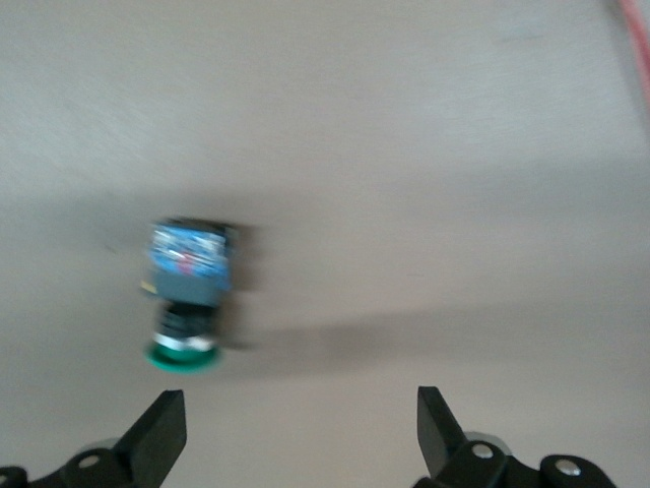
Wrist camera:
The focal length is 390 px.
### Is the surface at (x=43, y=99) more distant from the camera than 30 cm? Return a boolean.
False

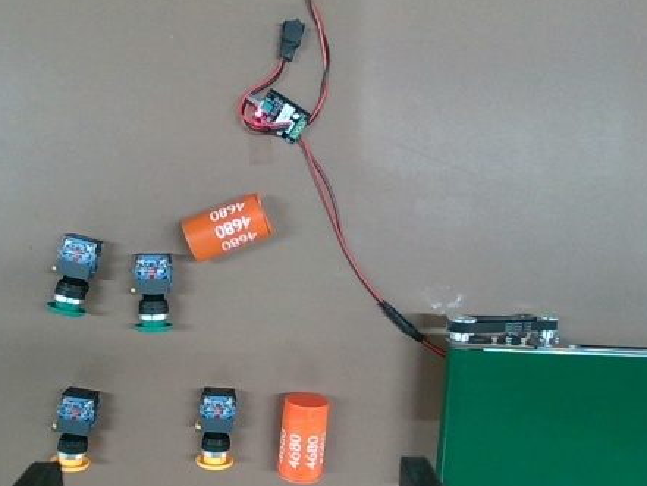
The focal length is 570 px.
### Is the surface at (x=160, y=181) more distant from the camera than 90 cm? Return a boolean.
False

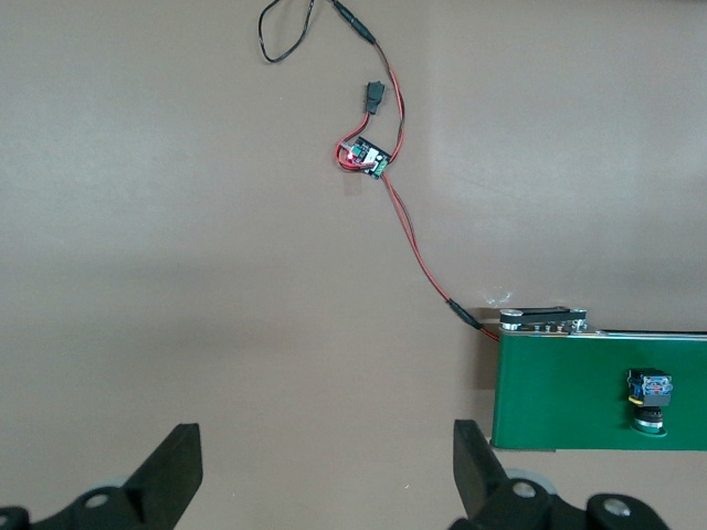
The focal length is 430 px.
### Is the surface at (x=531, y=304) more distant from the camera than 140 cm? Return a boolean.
False

